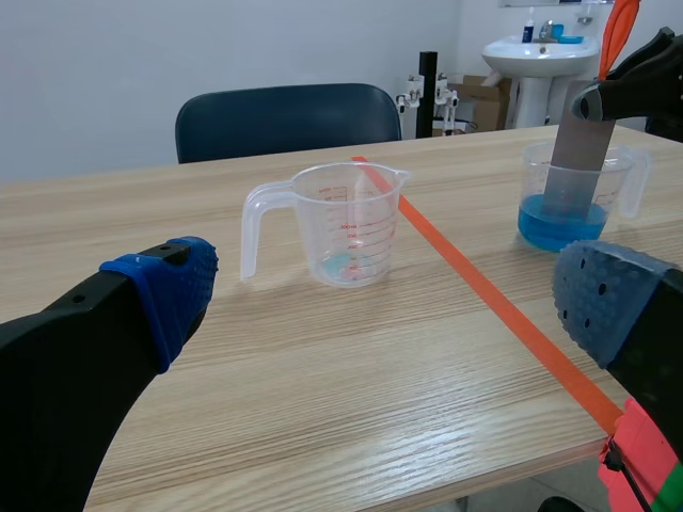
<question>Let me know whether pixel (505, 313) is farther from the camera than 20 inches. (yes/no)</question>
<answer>No.</answer>
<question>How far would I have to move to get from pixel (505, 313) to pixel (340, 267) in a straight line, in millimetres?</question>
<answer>About 135 millimetres, straight-line.</answer>
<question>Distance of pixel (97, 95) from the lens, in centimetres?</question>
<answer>It's about 187.7 centimetres away.</answer>
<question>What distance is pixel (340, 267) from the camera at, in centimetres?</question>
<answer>Roughly 34.6 centimetres from the viewpoint.</answer>
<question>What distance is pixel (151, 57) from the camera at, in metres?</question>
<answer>1.891 metres or so.</answer>
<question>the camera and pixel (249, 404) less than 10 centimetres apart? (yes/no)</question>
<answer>No.</answer>
